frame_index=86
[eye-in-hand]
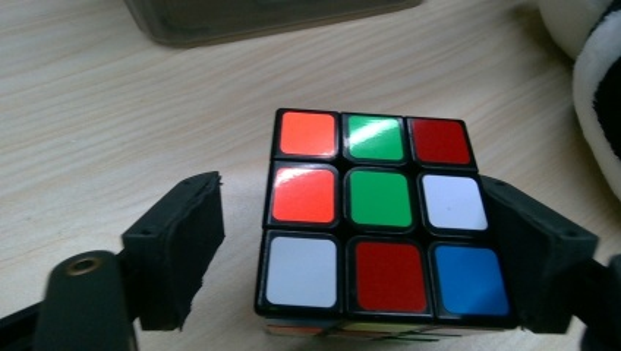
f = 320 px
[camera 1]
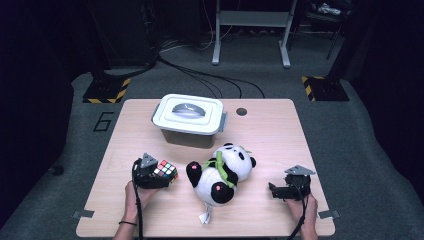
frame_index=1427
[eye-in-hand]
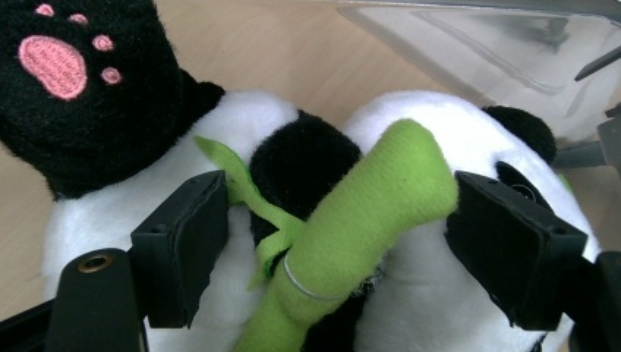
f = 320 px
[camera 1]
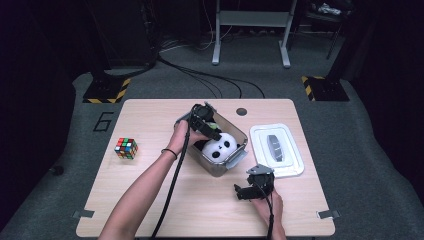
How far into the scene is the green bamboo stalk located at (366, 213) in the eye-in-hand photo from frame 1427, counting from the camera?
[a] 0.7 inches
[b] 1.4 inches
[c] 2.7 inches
c
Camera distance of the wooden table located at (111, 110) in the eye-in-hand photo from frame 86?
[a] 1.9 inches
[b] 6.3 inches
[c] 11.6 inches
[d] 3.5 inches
b
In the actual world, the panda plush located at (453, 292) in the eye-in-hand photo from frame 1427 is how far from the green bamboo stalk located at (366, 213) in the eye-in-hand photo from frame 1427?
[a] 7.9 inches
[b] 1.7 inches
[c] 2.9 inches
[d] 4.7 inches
b
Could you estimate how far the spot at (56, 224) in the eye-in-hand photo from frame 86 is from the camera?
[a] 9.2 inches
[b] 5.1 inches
b
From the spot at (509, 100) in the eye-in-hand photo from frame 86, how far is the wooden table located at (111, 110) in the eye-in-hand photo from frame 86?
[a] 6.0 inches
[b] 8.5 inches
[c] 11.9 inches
b
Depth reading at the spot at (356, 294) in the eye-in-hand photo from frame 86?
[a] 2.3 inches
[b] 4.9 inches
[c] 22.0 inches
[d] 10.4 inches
a
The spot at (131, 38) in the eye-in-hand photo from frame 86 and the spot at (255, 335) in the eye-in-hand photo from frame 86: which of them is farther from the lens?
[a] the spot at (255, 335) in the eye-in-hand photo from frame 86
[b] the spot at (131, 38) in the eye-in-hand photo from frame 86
b
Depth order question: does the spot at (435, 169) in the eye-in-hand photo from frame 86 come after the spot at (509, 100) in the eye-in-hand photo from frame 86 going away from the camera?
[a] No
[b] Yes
a
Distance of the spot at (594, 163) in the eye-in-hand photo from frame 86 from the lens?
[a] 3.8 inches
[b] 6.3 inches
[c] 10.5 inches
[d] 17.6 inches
b
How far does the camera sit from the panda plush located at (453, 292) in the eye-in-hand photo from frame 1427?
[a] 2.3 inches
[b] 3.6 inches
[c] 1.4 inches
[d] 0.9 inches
b
